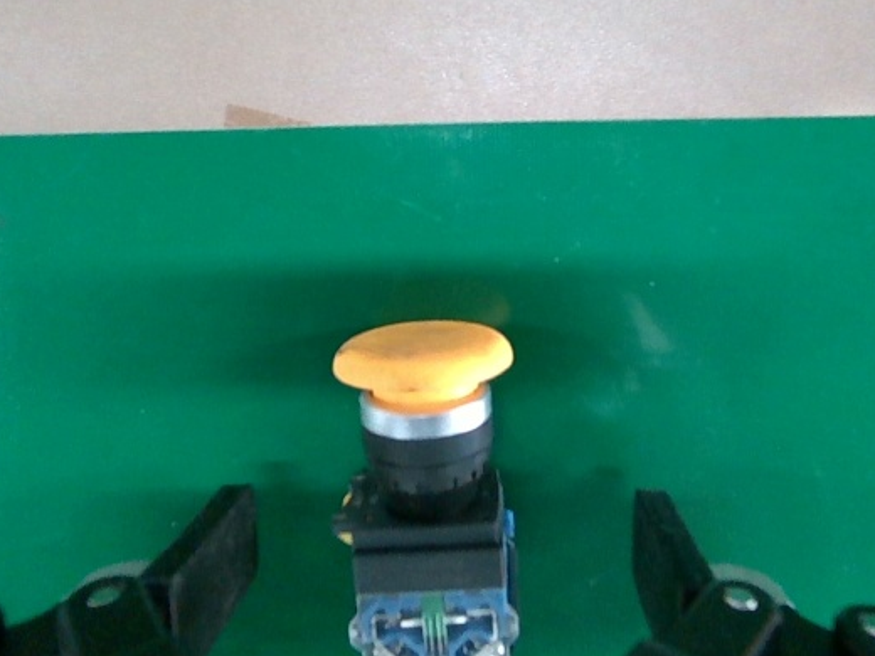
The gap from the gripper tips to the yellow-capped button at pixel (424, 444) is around 38 mm.
